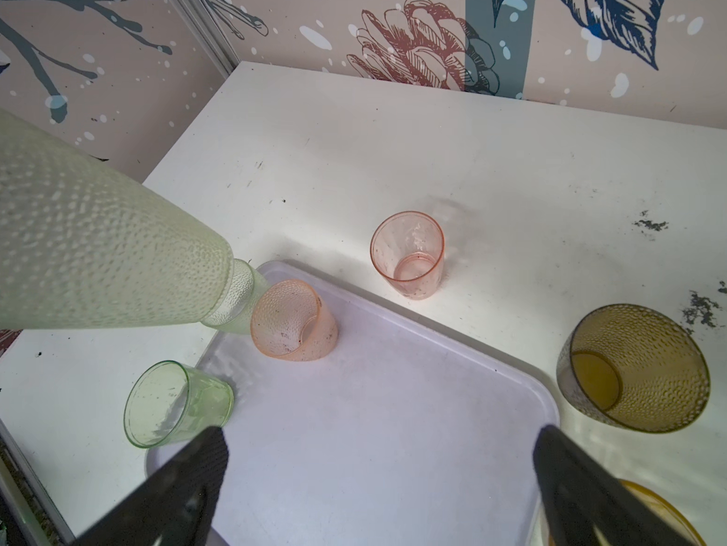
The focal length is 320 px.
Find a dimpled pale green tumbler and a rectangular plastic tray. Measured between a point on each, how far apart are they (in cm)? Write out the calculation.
Dimpled pale green tumbler: at (63, 247), depth: about 11.4 cm
Rectangular plastic tray: at (380, 439), depth: about 31.2 cm
Difference in the image plane: about 20.6 cm
Depth difference = 31.2 - 11.4 = 19.8 cm
Total distance = sqrt(difference in the image plane^2 + depth difference^2) = sqrt(20.6^2 + 19.8^2) = 28.6 cm
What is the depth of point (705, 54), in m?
0.328
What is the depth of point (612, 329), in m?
0.250
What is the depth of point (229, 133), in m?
0.589
